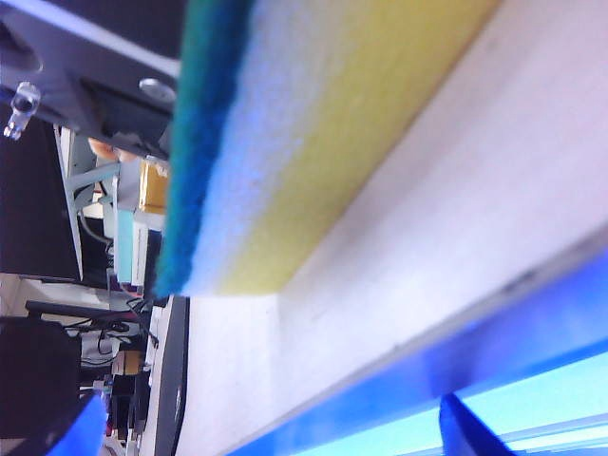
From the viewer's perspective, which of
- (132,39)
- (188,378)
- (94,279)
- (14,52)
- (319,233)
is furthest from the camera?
(94,279)

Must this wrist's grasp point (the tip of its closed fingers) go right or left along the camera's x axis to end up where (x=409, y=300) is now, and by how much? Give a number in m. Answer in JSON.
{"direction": "right", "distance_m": 0.023}

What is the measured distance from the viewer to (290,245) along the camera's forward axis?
0.297 ft

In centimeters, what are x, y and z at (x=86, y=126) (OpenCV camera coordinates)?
(-12.1, -5.4, 23.7)

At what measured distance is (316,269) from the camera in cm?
9.3

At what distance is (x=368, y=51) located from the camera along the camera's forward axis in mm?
49

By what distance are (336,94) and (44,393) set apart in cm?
179.9

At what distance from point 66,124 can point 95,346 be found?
5.186 ft

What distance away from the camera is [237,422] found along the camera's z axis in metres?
0.146

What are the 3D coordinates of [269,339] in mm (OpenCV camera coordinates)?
(-11, 32, 121)

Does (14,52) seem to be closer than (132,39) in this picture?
No

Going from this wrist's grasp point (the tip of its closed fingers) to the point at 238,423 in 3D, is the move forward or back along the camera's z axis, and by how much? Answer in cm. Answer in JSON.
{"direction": "forward", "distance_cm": 4.9}

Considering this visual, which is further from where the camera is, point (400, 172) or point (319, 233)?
point (319, 233)

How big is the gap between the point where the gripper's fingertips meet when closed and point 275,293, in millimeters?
28

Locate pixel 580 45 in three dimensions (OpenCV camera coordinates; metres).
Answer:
(0.024, -0.016, 0.039)

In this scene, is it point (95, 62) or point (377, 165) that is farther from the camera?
point (95, 62)

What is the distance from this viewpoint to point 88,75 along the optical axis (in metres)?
0.165

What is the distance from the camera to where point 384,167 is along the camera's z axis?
6.8cm

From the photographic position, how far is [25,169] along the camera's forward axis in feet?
2.109

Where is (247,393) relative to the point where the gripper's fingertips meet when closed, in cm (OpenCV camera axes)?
(-1.1, 1.6, 4.3)

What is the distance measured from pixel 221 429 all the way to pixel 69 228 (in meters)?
0.709

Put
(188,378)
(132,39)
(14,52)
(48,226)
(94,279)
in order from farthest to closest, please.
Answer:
(94,279) → (48,226) → (188,378) → (14,52) → (132,39)

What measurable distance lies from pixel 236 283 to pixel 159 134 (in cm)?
14.0

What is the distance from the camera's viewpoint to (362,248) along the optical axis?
73mm

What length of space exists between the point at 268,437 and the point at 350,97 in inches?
3.97

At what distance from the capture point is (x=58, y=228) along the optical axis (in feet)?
2.489

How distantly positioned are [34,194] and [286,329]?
0.724 metres
